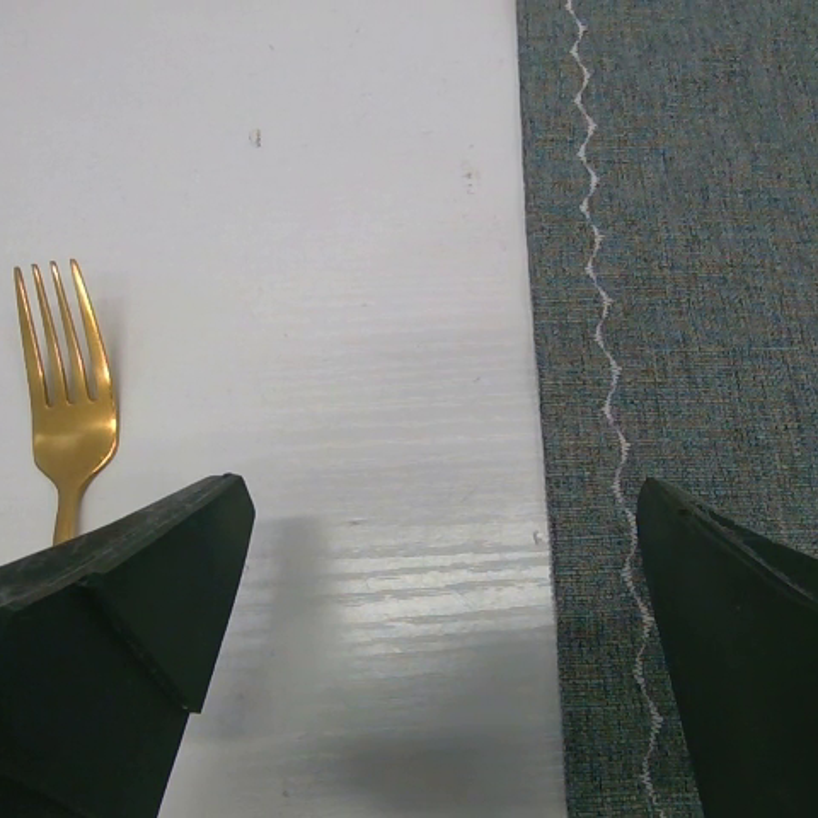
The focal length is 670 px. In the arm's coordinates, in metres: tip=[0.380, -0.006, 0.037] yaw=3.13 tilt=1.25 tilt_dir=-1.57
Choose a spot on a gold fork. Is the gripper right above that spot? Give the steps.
Gold fork: pixel (75, 421)
Where the gripper would land: (449, 522)
Offset right in the picture ≈ -0.111 m
Offset up in the picture ≈ 0.028 m
Picture right, in the arm's axes = (cos(yaw), sin(yaw)) = (cos(3.13), sin(3.13)) = (-1.000, 0.012)
Picture up, in the arm's axes = (-sin(yaw), cos(yaw)) = (-0.012, -1.000)
Move = offset right * picture right + offset up * picture up = -0.111 * (-1.000, 0.012) + 0.028 * (-0.012, -1.000) = (0.111, -0.029) m
New position = tip + move = (0.380, -0.006) + (0.111, -0.029) = (0.491, -0.035) m
Length of the move = sqrt(0.111^2 + (-0.029)^2) = 0.115 m
Lined up (within 0.02 m)? 0.115 >= 0.02, so no
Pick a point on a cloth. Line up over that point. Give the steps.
Cloth: pixel (762, 186)
Where the gripper would land: (449, 522)
Offset right in the picture ≈ 0.101 m
Offset up in the picture ≈ 0.111 m
Picture right, in the arm's axes = (cos(yaw), sin(yaw)) = (cos(3.13), sin(3.13)) = (-1.000, 0.012)
Picture up, in the arm's axes = (-sin(yaw), cos(yaw)) = (-0.012, -1.000)
Move = offset right * picture right + offset up * picture up = 0.101 * (-1.000, 0.012) + 0.111 * (-0.012, -1.000) = (-0.102, -0.110) m
New position = tip + move = (0.380, -0.006) + (-0.102, -0.110) = (0.278, -0.116) m
Length of the move = sqrt((-0.102)^2 + (-0.110)^2) = 0.150 m
Lined up before moving (within 0.02 m)? 0.150 >= 0.02, so no
